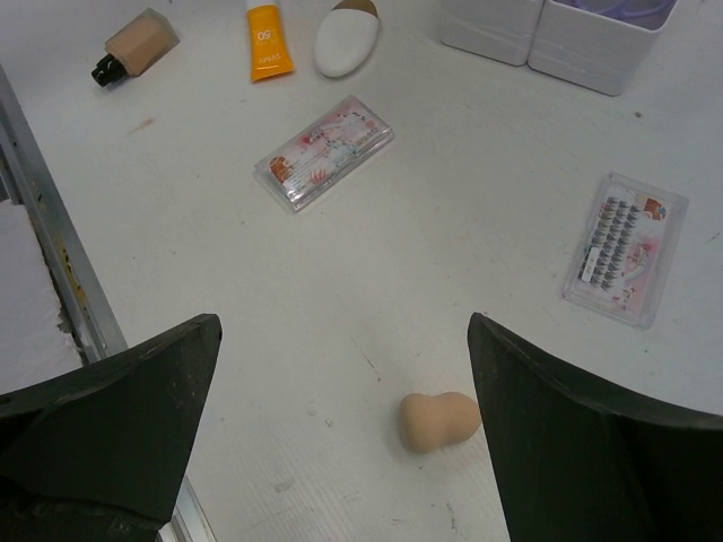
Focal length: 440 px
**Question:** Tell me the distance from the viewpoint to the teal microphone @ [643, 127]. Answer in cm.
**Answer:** Teal microphone not visible.

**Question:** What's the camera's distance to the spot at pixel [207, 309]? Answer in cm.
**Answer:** 36.8 centimetres.

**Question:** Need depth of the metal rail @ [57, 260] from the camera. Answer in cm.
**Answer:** 40.9 centimetres.

